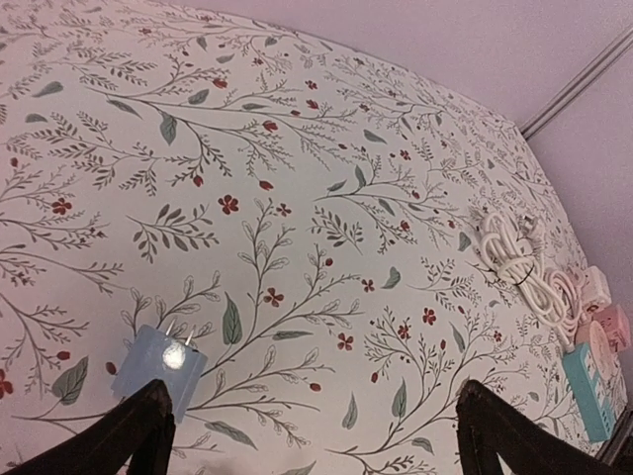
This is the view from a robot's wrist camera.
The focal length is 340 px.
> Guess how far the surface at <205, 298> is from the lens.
about 21.1 cm
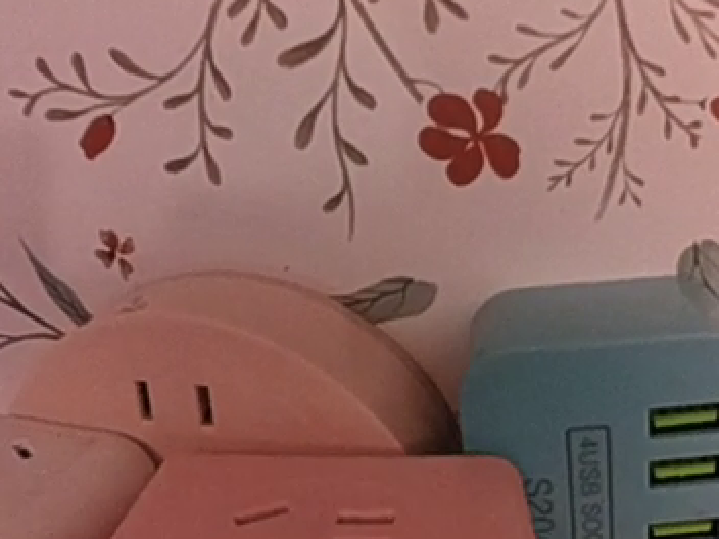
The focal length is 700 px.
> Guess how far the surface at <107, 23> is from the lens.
about 13.7 cm
